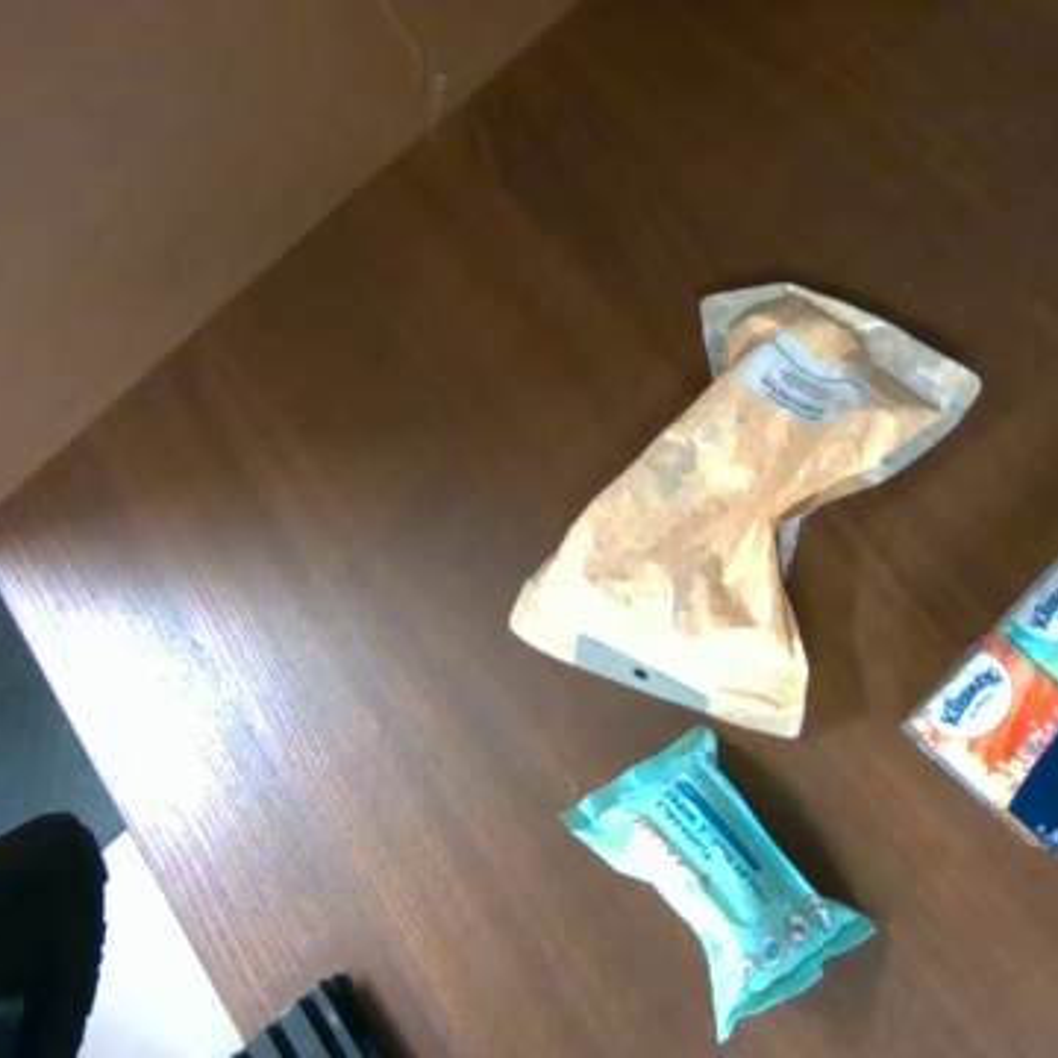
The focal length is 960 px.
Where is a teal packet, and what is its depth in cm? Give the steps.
Location: (671, 824)
Edges: (642, 765), (801, 990)
Size in pixels = sqrt((801 - 642)**2 + (990 - 765)**2) = 276 px
Physical size ~ 11.3 cm
Distance = focal length * physical size / size in pixels = 960 * 11.3 / 276 = 39.3 cm
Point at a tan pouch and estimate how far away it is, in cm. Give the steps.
Location: (650, 603)
Edges: (645, 690), (847, 305)
Size in pixels = sqrt((847 - 645)**2 + (690 - 305)**2) = 435 px
Physical size ~ 21.5 cm
Distance = focal length * physical size / size in pixels = 960 * 21.5 / 435 = 47.4 cm
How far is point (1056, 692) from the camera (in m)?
0.372
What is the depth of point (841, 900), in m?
0.422
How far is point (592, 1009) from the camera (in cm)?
43.3
